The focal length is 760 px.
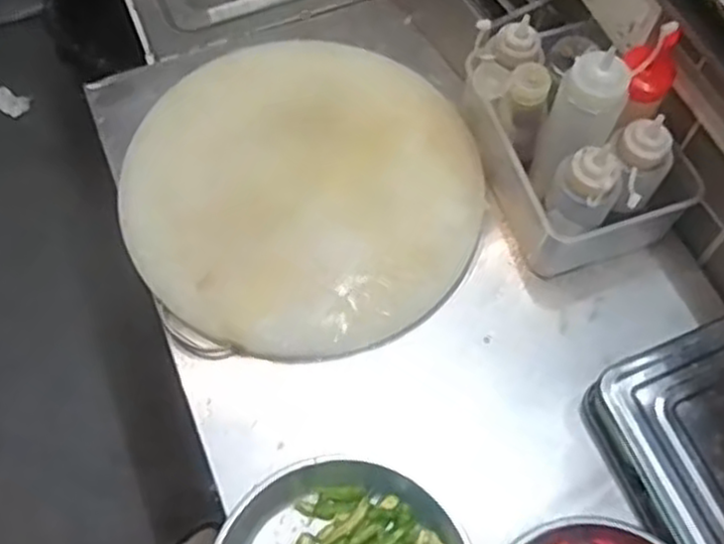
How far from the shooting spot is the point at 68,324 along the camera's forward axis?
1699mm

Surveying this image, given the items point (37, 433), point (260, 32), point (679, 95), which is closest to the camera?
point (679, 95)

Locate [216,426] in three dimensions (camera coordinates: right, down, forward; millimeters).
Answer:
(-153, 162, 796)

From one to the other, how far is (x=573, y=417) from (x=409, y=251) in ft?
0.84

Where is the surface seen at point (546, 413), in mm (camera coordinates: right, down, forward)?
(198, 152, 812)

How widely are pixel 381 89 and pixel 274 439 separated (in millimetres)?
440

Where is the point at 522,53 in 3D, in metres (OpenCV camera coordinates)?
(0.175, -0.238, 0.825)

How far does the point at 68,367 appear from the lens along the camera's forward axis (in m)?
1.68

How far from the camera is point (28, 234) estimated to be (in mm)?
1735

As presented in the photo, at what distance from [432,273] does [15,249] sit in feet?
4.00

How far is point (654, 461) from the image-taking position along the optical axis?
0.74 metres

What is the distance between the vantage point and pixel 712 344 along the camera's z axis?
78.1 centimetres

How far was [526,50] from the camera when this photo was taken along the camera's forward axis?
32.49 inches

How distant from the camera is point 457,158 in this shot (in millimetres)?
917

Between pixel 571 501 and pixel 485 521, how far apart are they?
9.0cm

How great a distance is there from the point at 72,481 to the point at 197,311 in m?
0.93

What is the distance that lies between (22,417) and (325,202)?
1.09 meters

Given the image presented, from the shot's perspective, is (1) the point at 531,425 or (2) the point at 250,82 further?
(2) the point at 250,82

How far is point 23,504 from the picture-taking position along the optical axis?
1.56 metres

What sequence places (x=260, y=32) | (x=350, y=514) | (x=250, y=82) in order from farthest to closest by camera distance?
(x=260, y=32), (x=250, y=82), (x=350, y=514)

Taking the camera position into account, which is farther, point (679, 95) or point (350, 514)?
point (679, 95)

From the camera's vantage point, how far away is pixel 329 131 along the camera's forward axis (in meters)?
0.93

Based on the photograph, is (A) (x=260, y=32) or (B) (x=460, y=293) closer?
(B) (x=460, y=293)
